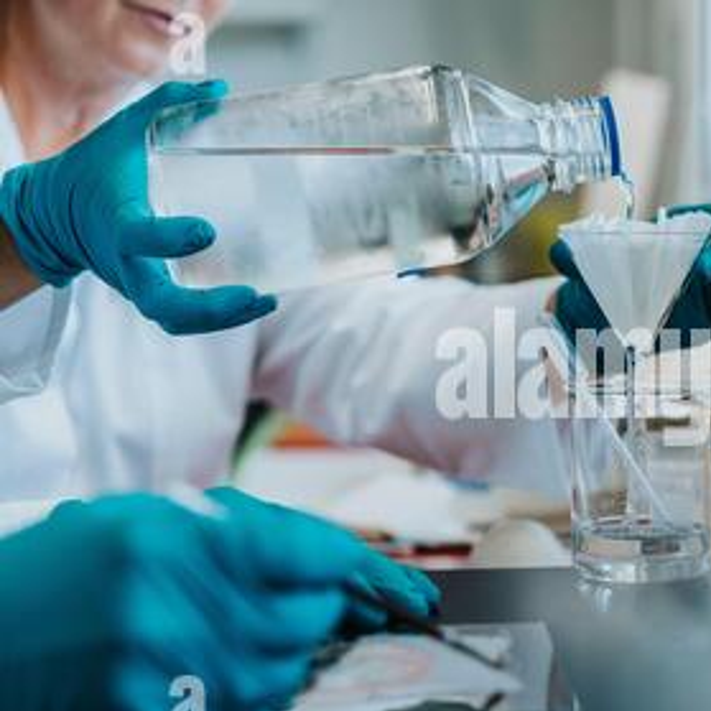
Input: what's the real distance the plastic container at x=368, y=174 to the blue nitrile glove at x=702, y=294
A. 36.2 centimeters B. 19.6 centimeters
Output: B
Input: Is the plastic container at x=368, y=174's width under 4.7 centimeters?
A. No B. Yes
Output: A
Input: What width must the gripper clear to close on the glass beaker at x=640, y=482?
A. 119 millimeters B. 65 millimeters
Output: B
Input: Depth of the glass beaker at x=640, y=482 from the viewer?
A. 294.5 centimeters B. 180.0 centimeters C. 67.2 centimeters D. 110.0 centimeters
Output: D
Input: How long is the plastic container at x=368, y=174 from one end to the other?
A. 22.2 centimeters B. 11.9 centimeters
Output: A
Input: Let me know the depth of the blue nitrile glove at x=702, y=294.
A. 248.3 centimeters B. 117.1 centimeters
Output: B
